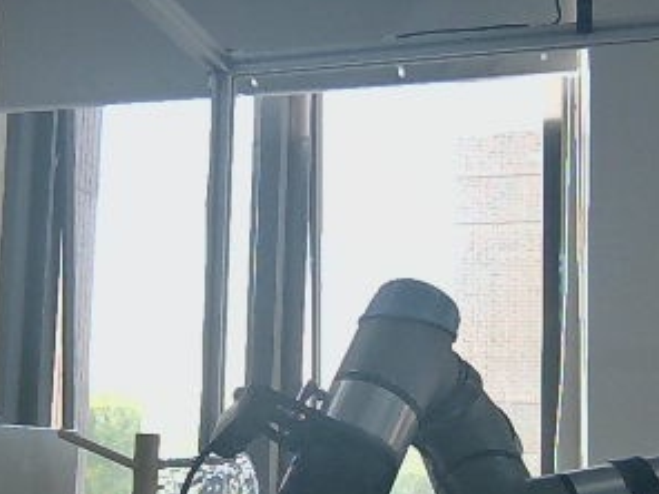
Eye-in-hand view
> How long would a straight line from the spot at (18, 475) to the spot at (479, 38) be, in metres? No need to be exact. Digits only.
0.8
